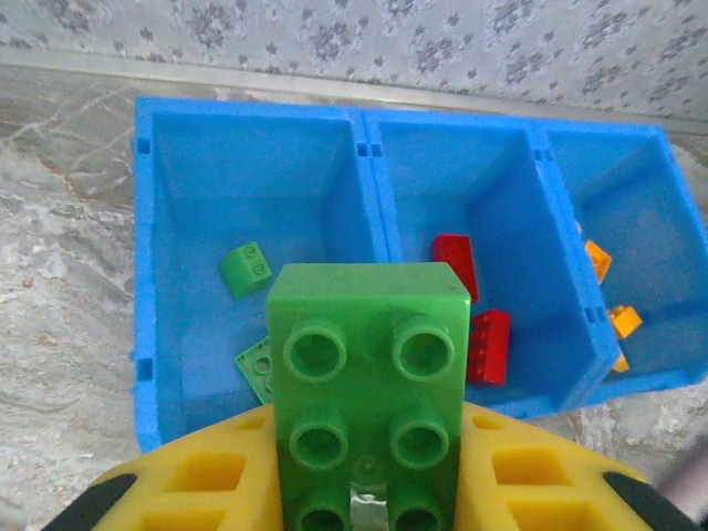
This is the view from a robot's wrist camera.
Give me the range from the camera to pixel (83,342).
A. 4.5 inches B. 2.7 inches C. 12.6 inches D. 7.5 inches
C.
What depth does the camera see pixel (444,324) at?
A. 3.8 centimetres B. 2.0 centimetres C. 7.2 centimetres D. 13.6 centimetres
C.
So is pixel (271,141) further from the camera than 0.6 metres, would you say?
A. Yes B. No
B.
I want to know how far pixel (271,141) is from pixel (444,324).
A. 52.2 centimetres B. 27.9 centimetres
B.
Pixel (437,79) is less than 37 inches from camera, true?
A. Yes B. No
A.
